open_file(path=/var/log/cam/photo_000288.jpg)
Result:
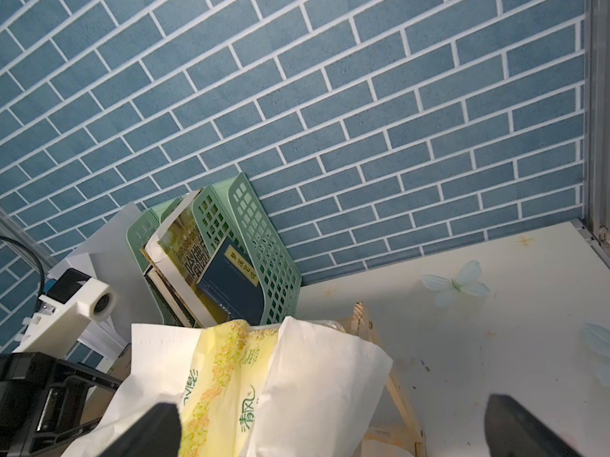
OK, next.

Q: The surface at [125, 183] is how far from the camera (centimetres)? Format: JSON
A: {"answer_cm": 68.6}
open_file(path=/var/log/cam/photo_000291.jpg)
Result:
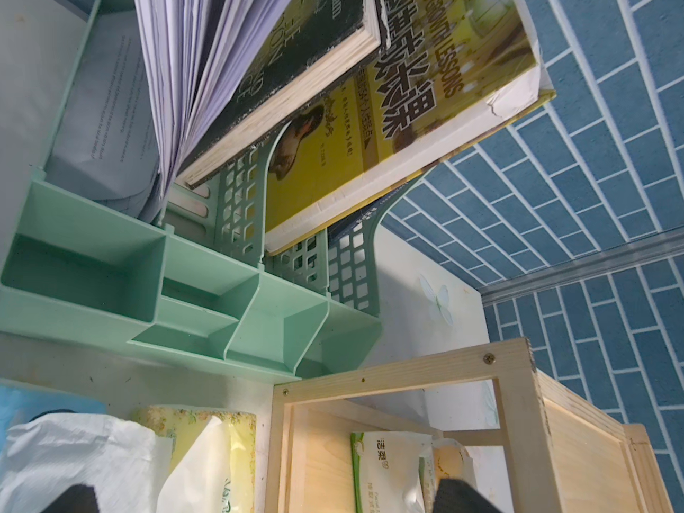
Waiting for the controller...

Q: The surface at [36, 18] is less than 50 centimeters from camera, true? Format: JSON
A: {"answer": true}
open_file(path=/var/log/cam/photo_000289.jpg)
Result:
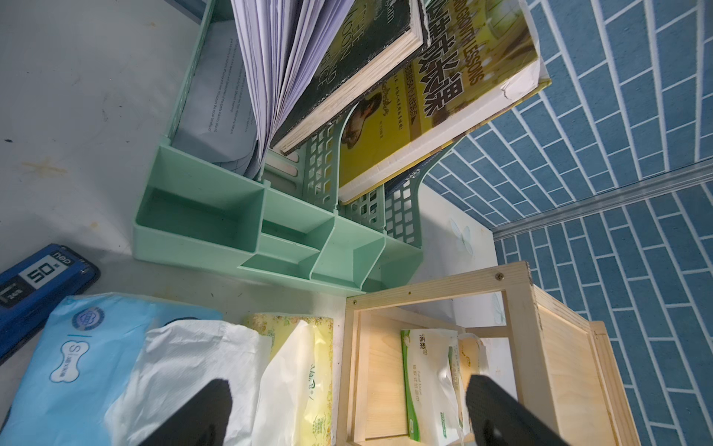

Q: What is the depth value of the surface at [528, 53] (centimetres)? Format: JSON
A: {"answer_cm": 20.3}
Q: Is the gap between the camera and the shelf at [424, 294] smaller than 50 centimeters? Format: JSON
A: {"answer": true}
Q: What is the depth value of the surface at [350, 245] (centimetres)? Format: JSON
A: {"answer_cm": 35.5}
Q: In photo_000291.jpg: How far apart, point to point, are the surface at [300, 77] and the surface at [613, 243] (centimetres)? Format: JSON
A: {"answer_cm": 77.5}
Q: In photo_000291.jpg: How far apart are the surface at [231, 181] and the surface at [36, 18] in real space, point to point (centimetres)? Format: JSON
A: {"answer_cm": 22.2}
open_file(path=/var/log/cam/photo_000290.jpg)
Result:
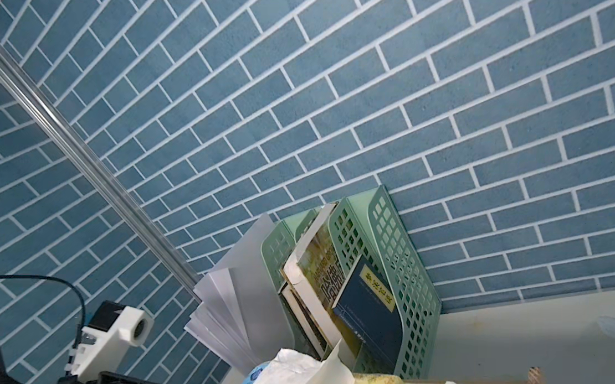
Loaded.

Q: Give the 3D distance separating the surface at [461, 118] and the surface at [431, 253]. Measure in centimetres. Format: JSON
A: {"answer_cm": 24.7}
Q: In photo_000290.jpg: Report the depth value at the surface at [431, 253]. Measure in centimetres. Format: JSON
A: {"answer_cm": 65.9}
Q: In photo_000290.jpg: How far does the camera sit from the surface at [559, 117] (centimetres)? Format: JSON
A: {"answer_cm": 46.2}
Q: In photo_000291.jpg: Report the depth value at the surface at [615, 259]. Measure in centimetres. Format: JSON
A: {"answer_cm": 82.0}
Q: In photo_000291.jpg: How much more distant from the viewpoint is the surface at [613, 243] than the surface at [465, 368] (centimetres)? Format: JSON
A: {"answer_cm": 57.6}
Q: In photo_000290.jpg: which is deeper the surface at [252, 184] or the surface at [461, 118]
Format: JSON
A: {"answer": "surface at [252, 184]"}
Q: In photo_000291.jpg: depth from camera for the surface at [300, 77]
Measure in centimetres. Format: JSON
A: {"answer_cm": 27.4}
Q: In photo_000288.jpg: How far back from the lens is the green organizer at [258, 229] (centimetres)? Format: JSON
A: {"answer_cm": 62.6}
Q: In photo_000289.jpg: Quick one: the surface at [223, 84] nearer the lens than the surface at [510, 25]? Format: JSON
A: {"answer": false}
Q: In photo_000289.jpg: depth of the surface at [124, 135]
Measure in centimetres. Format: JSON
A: {"answer_cm": 25.0}
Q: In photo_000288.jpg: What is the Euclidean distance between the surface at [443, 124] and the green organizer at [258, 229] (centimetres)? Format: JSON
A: {"answer_cm": 37.4}
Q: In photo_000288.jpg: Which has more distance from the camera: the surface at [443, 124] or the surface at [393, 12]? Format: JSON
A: {"answer": "surface at [443, 124]"}
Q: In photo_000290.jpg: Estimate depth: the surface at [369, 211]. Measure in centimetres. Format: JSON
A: {"answer_cm": 58.4}
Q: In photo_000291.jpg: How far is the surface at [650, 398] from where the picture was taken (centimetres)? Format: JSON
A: {"answer_cm": 72.6}
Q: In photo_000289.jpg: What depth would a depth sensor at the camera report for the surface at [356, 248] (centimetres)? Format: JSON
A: {"answer_cm": 36.1}
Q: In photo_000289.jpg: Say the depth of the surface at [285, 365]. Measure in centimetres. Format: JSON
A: {"answer_cm": 23.7}
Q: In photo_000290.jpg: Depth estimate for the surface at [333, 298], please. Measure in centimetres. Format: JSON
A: {"answer_cm": 57.8}
